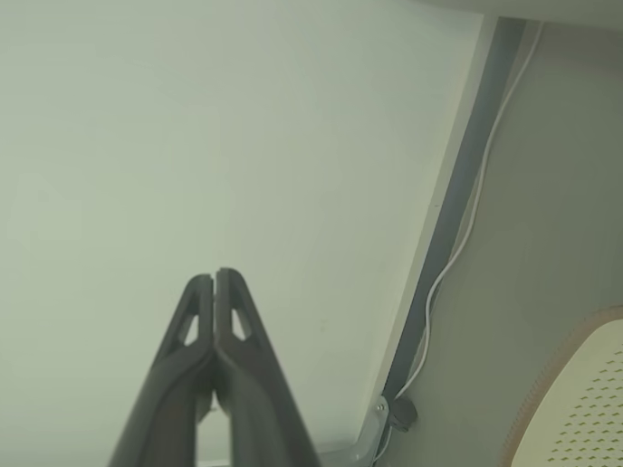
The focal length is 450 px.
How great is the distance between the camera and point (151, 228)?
0.685 m

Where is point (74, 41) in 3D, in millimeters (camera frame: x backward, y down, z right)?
(-537, -256, -308)

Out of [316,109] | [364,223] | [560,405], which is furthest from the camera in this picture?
[364,223]

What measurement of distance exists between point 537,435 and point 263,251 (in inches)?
17.67

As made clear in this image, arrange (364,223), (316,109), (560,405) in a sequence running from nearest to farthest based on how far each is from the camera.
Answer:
(560,405)
(316,109)
(364,223)

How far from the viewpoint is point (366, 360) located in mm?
963

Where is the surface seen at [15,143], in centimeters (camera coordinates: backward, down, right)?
(-56.2, -13.1, -41.7)

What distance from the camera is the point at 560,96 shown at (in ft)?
2.184

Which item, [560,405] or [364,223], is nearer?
[560,405]

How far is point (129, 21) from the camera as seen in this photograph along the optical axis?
21.76 inches

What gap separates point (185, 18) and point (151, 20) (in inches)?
1.76

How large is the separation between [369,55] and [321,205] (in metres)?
0.239

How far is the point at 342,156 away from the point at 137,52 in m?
0.351

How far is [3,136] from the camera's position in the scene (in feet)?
1.809

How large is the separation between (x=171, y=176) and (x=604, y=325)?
54.0 centimetres

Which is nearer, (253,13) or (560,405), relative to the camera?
(560,405)

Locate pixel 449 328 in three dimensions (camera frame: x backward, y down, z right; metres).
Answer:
(-0.889, 0.177, 0.247)

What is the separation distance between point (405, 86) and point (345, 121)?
0.103m

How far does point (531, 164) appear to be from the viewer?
28.15 inches

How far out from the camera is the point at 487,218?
79.6 centimetres

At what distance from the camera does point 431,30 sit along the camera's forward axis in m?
0.705

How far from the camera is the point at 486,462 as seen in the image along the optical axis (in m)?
0.789

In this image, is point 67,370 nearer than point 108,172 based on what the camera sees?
No
